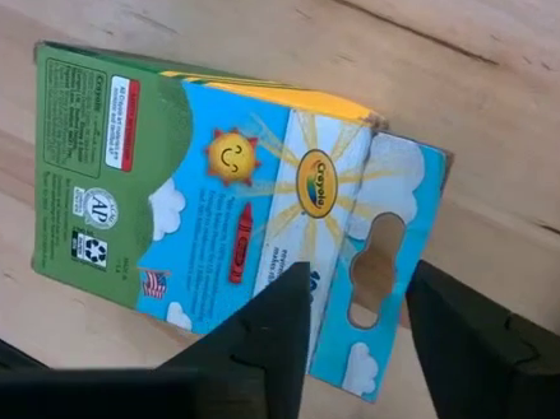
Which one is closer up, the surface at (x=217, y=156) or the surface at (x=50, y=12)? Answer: the surface at (x=217, y=156)
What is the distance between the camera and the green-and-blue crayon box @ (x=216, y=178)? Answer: about 108 millimeters
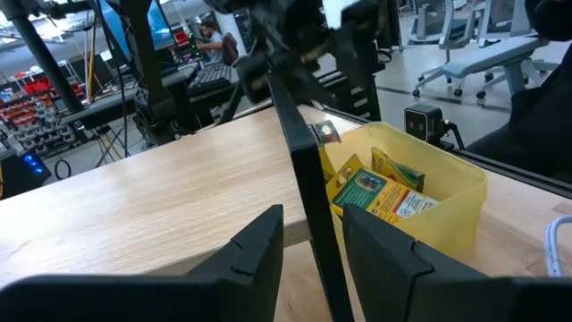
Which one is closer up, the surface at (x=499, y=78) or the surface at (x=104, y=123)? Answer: the surface at (x=104, y=123)
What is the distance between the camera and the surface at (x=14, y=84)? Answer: about 3368 millimeters
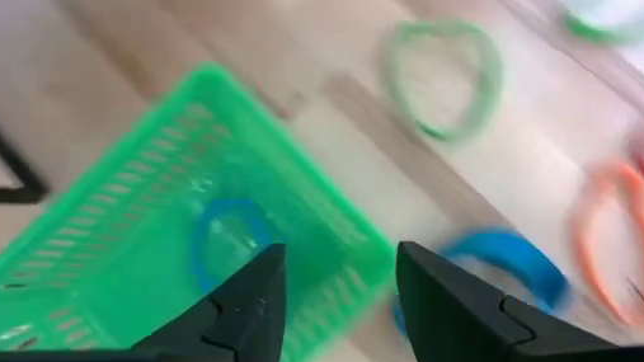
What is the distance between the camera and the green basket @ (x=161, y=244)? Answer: about 213 millimeters
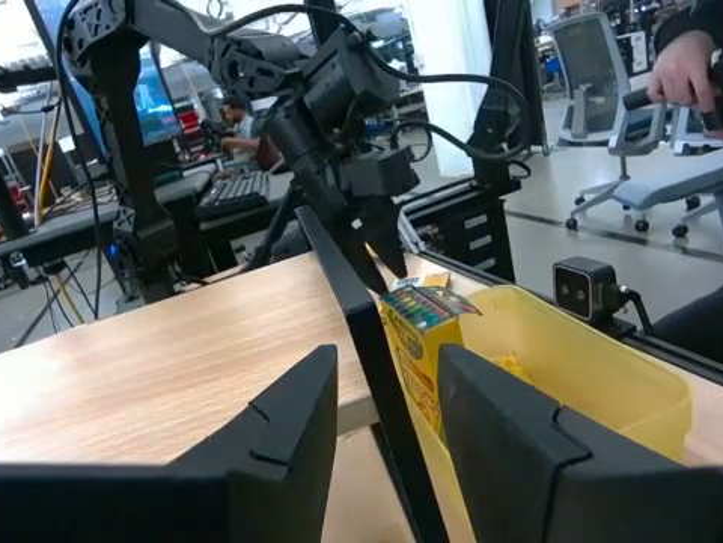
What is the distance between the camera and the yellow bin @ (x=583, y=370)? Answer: about 317 millimeters
